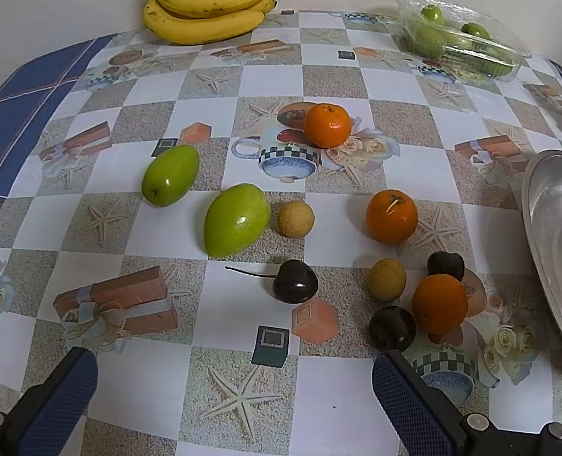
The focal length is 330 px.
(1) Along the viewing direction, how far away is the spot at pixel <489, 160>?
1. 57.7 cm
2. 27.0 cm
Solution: 2
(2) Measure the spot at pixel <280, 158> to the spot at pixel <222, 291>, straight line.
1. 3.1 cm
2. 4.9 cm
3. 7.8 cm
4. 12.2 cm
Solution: 4
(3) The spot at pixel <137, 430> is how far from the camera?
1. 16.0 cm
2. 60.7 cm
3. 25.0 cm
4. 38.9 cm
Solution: 1
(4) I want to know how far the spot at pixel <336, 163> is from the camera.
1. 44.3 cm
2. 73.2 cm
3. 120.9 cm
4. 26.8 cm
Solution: 4
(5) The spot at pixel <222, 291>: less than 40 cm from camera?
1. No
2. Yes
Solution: 2
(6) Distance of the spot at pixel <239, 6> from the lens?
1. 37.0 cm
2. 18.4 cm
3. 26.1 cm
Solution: 1
